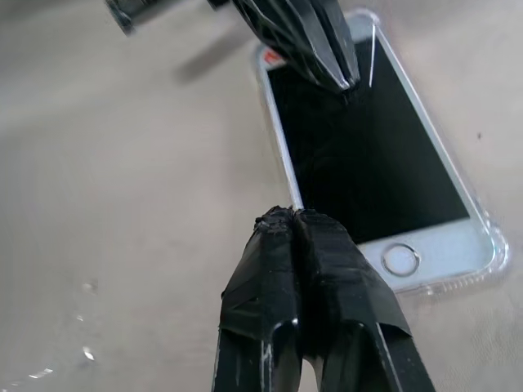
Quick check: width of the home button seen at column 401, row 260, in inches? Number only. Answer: 0.4
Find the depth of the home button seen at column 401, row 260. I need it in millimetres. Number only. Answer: 106
